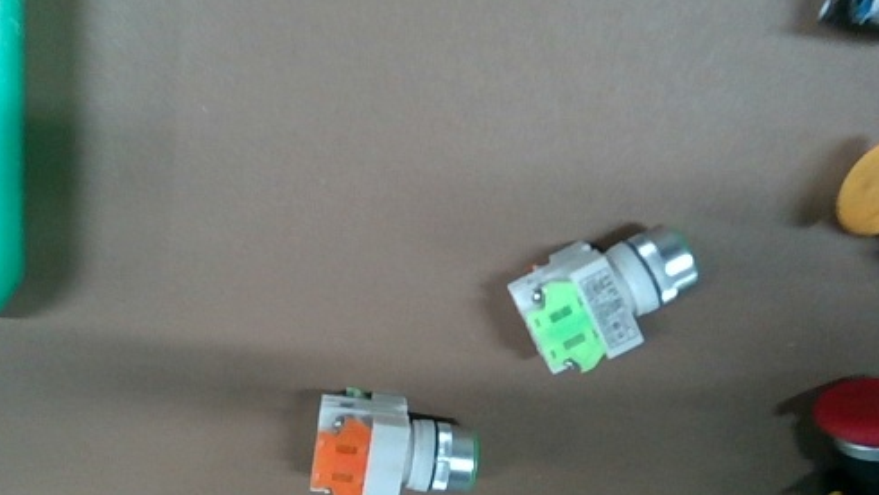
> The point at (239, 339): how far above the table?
0.0 inches
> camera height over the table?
10.3 inches
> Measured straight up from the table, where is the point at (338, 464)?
1.1 inches
